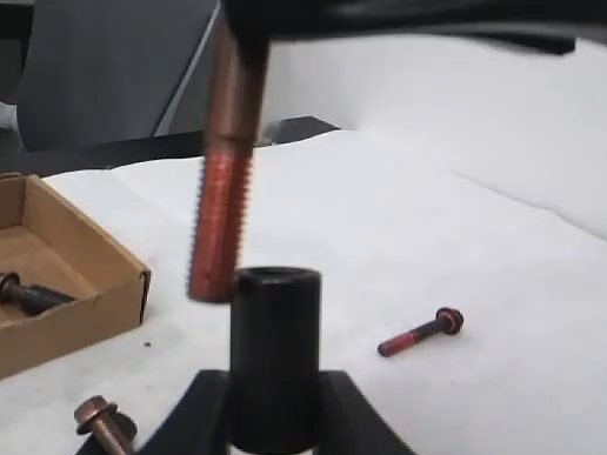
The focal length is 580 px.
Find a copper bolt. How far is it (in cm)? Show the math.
Position in the image: (93, 417)
Edge pixels: (79, 406), (130, 444)
Apparent size = √((130 - 79)² + (444 - 406)²) = 64 px
True size ≈ 2.8 cm
Depth = focal length · true size / apparent size = 580 · 2.8 / 64 = 25.4 cm
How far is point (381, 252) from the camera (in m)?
0.497
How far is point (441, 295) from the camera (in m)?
0.451
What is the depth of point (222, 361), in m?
0.341
